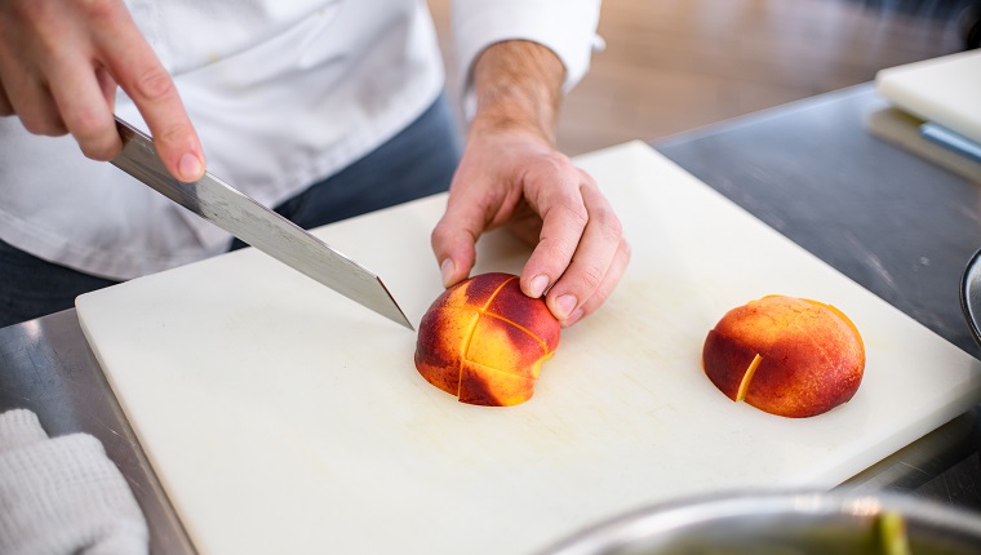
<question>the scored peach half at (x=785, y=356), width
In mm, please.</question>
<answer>Close to 75mm.</answer>
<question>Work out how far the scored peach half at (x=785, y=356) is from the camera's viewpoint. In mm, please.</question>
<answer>About 616mm from the camera.</answer>
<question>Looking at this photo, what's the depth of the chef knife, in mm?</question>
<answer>I'd estimate 640mm.</answer>
